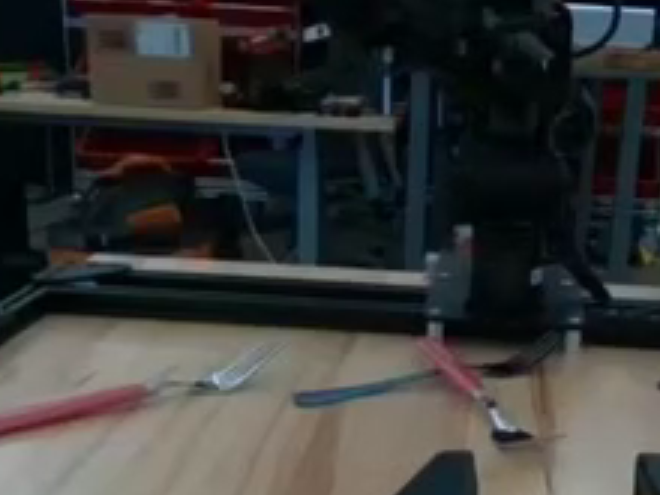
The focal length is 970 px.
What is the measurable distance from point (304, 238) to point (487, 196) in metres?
2.472

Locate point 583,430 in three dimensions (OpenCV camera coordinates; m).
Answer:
(0.158, 0.114, 0.582)

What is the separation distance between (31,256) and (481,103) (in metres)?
2.525

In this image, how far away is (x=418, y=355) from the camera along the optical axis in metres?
0.716

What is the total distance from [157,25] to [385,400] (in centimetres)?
237.1

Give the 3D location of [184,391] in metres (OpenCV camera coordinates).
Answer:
(-0.091, 0.094, 0.647)

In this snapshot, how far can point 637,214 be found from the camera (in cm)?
344.3

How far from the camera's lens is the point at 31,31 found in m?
4.251

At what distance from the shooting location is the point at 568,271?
76.1 cm

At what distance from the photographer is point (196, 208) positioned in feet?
9.771

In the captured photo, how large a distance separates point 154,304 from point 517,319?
0.943 feet

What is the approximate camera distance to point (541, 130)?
27.01 inches

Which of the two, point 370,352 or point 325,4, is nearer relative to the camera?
point 325,4

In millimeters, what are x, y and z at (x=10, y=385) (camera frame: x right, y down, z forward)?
(-202, 91, 661)

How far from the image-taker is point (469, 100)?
0.661 meters

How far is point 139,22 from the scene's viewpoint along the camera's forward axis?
2.849m

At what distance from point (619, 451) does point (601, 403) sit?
0.074 metres

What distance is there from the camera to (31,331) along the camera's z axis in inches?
30.28

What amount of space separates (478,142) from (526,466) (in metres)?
0.262
